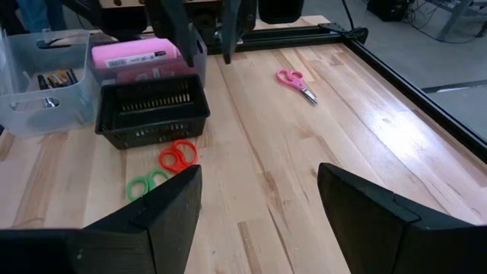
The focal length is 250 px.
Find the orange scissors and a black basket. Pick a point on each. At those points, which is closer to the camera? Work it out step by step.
Orange scissors: at (168, 151), depth ≈ 36.8 cm
Black basket: at (153, 110), depth ≈ 43.4 cm
Depths: 36.8 < 43.4
Answer: orange scissors
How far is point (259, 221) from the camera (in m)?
0.304
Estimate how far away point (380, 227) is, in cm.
6.7
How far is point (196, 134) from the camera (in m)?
0.386
